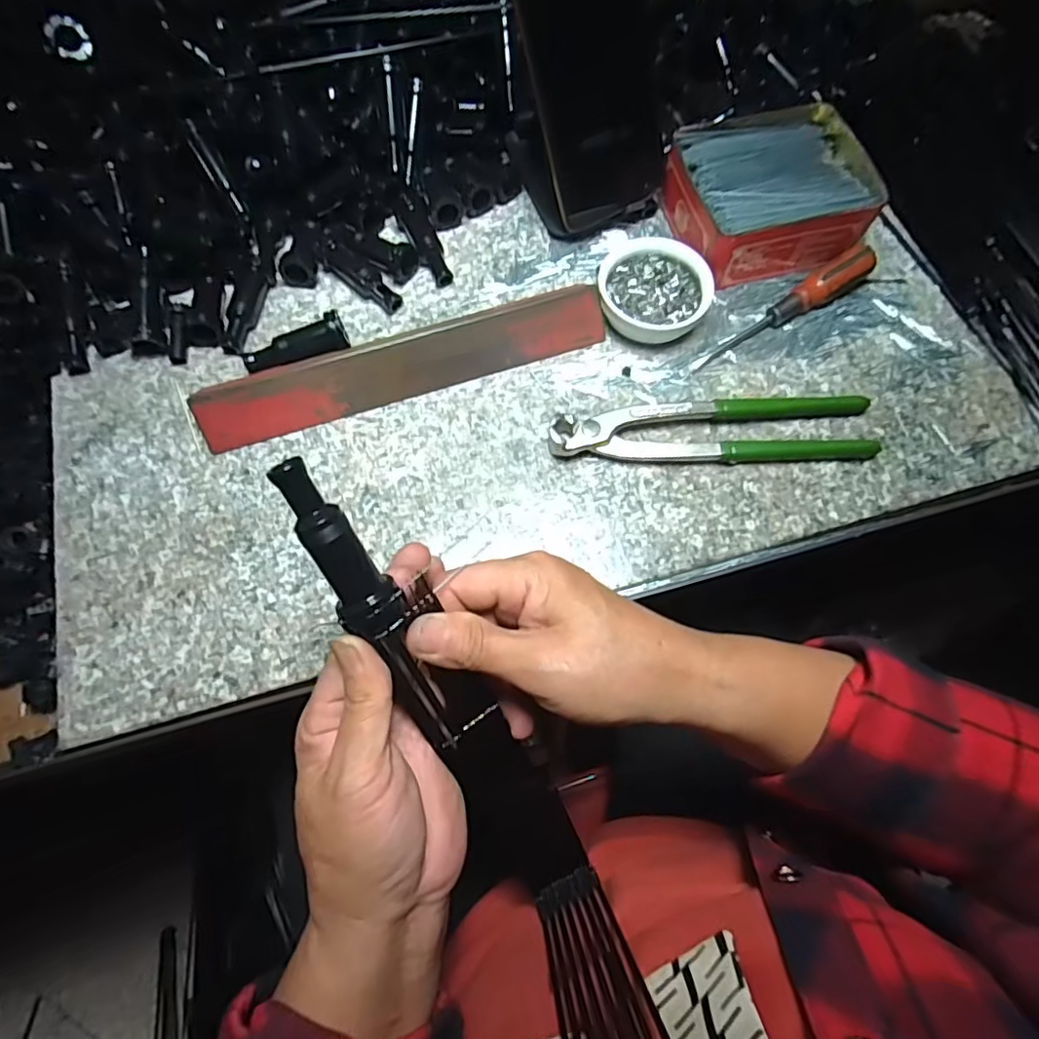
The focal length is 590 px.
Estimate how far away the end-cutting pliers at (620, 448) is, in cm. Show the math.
Opposite edges: (549, 450), (876, 442)
Real size across the view ≈ 20.2 cm
Size in pixels = sqrt((876 - 549)^2 + (450 - 442)^2) = 327 px
Depth = focal length * real size / size in pixels = 590 * 20.2 / 327 = 36.4 cm
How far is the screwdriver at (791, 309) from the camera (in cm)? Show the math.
Opposite edges: (688, 368), (876, 255)
Real size across the view ≈ 14.3 cm
Size in pixels = sqrt((876 - 688)^2 + (368 - 255)^2) = 219 px
Depth = focal length * real size / size in pixels = 590 * 14.3 / 219 = 38.5 cm
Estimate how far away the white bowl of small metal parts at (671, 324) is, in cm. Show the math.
Opposite edges: (597, 291), (715, 291)
Real size across the view ≈ 7.8 cm
Size in pixels = 715 - 597 = 118 px
Depth = focal length * real size / size in pixels = 590 * 7.8 / 118 = 39.0 cm
